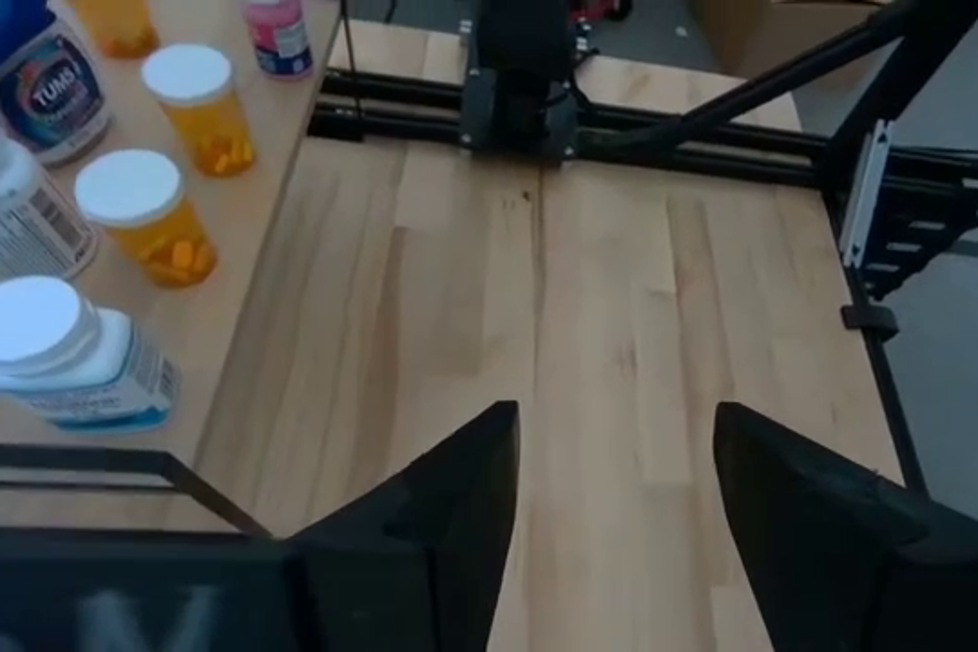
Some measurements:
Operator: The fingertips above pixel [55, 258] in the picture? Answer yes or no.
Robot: no
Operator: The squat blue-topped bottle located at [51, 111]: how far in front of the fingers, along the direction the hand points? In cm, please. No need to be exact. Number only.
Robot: 26
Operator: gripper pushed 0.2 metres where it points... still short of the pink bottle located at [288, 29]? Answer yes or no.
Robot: yes
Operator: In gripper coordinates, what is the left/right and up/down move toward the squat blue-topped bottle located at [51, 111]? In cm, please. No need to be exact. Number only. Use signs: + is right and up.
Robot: -31, 6
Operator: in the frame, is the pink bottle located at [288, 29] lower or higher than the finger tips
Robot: higher
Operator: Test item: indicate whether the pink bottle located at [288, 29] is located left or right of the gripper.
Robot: left
